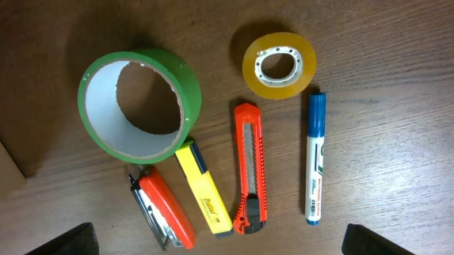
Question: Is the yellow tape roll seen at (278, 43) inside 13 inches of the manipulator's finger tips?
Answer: yes

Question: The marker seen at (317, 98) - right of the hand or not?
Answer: yes

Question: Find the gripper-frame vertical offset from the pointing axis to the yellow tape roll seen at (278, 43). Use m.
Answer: Shift 0.058 metres up.

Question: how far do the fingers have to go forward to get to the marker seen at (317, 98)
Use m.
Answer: 0.141 metres from the fingertips.

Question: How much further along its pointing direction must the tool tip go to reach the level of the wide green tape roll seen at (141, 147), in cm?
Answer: That'd be 13.4 centimetres.

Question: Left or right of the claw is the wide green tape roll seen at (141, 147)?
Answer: From what I can see, left.

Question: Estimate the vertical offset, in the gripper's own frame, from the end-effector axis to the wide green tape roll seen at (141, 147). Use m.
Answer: Move 0.029 metres down.

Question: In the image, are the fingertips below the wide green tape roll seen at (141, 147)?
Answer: Yes.

